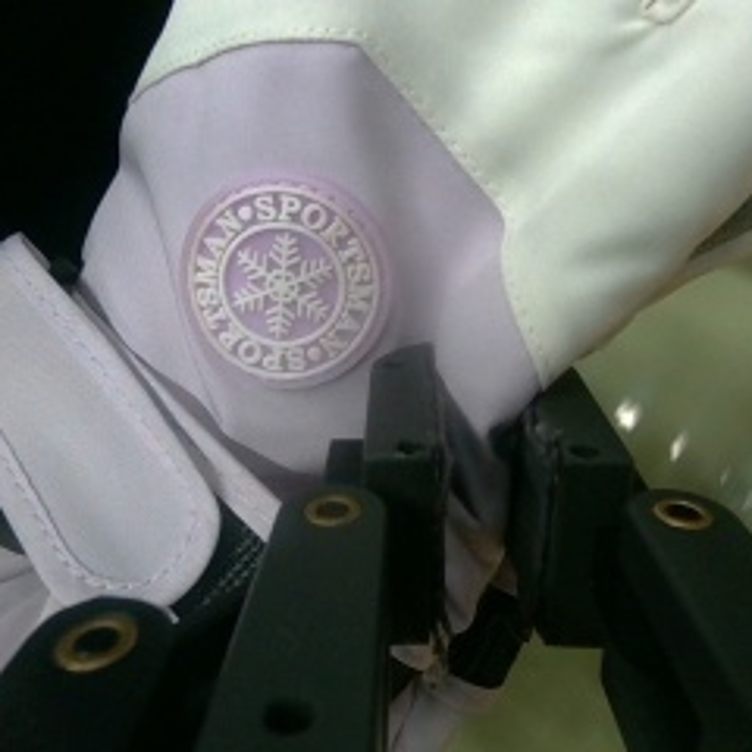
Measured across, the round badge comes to 2.7 cm.
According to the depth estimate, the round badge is 9.1 cm from the camera.
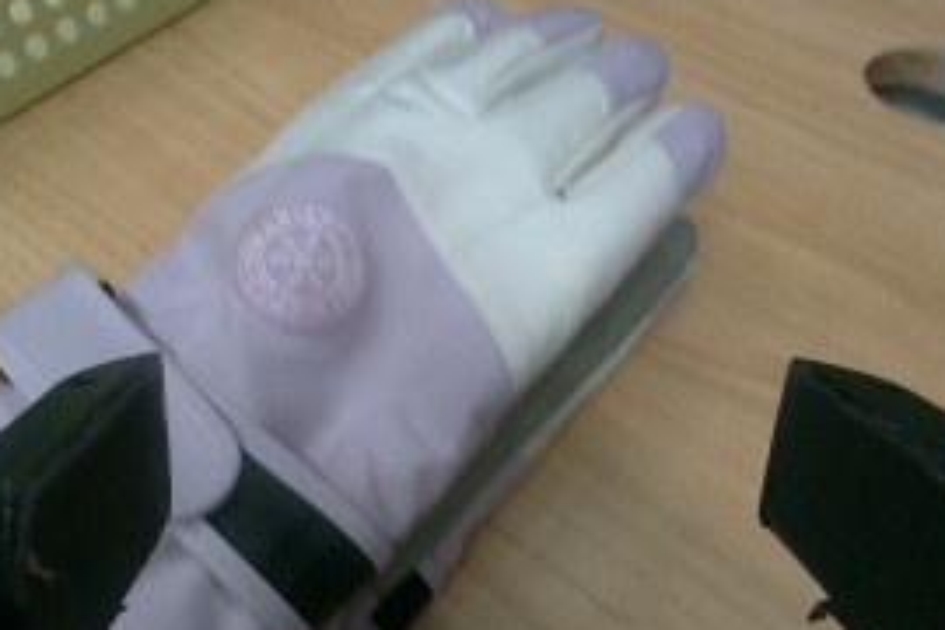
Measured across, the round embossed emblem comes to 2.8 cm.
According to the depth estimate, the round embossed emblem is 16.0 cm from the camera.
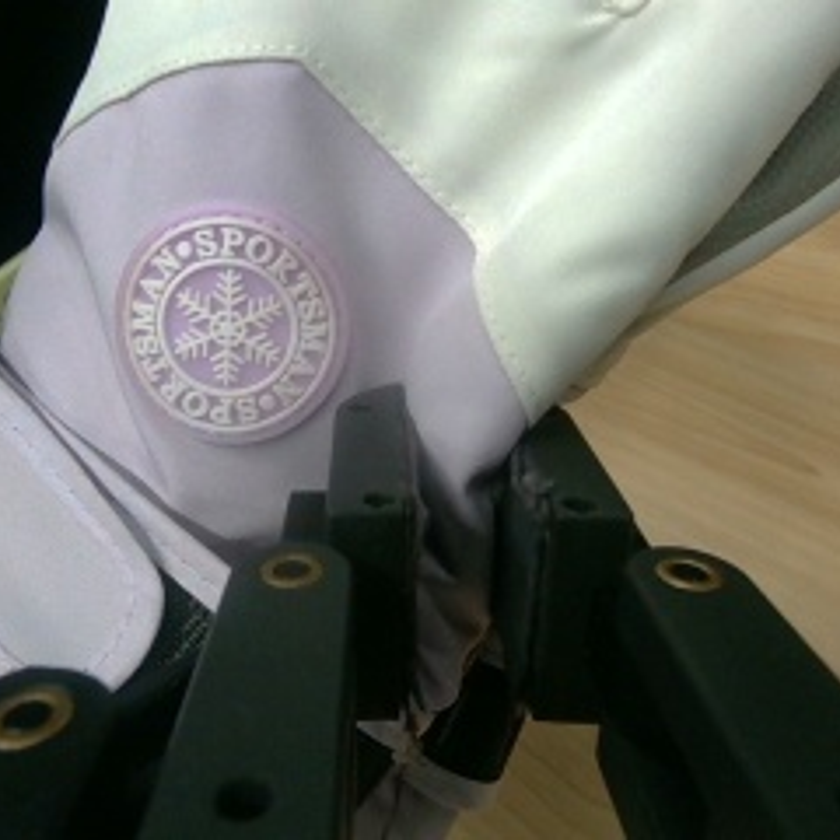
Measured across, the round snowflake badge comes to 2.8 cm.
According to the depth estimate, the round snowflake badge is 9.4 cm from the camera.
